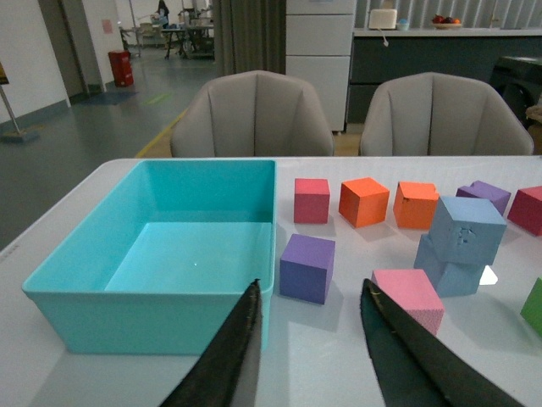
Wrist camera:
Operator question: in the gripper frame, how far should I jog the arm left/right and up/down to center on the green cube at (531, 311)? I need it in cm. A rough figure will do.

Right: 30 cm / down: 23 cm

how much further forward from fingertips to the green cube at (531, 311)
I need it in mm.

204 mm

